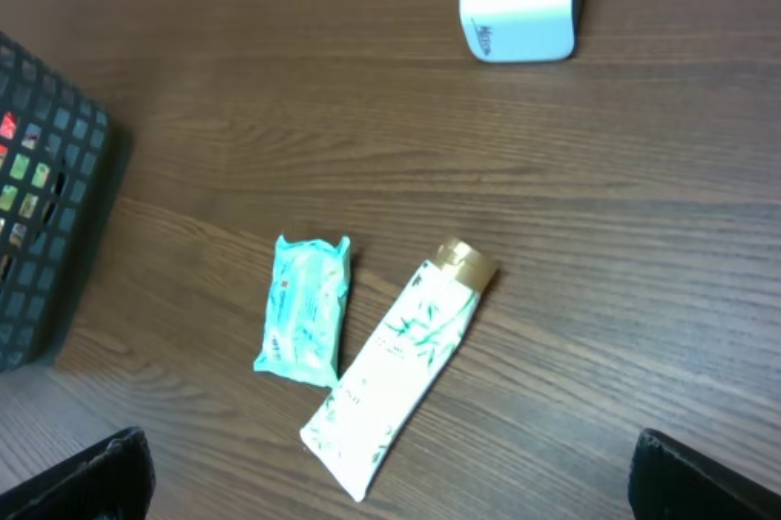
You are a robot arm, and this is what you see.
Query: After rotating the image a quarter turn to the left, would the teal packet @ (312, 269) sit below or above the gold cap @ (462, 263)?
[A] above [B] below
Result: B
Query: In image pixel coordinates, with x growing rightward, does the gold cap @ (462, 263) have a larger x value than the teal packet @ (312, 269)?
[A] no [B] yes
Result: B
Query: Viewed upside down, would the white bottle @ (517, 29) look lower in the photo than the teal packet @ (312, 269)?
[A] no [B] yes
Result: B
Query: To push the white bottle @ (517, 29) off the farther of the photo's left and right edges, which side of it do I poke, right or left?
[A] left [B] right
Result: B
